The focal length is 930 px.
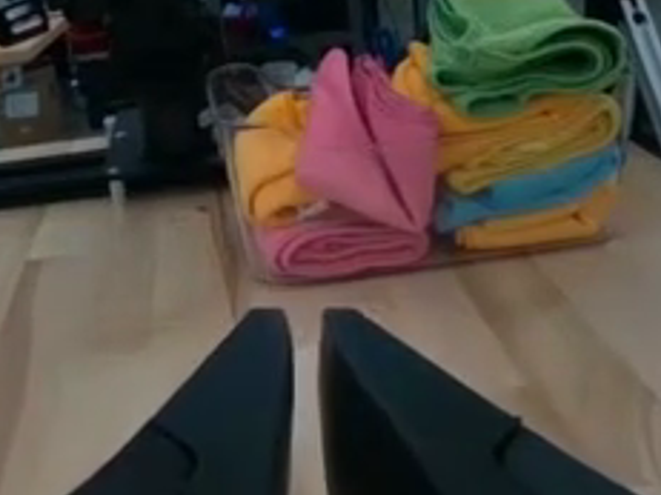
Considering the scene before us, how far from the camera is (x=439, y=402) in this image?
82mm

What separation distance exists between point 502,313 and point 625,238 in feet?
0.41

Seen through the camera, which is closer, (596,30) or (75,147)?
(596,30)

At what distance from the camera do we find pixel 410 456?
73mm

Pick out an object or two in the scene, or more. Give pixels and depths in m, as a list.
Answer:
- blue towel [527, 193]: 0.571 m

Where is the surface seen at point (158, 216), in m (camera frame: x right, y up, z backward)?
(-0.131, 0.024, -0.693)

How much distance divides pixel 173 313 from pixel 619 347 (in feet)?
0.80

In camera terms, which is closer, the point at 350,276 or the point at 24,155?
the point at 350,276

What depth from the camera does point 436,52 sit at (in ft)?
1.99

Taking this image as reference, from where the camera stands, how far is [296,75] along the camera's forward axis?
69.5 cm

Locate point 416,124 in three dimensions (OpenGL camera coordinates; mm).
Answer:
(50, 75, -565)

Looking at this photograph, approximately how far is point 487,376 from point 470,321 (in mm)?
54

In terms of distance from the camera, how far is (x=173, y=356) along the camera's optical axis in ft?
1.64

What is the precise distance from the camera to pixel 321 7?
373.5cm

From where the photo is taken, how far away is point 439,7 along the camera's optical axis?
0.65m

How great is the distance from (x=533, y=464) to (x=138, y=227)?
621 mm

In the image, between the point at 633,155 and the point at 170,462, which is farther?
the point at 633,155

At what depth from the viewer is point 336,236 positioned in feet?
1.83
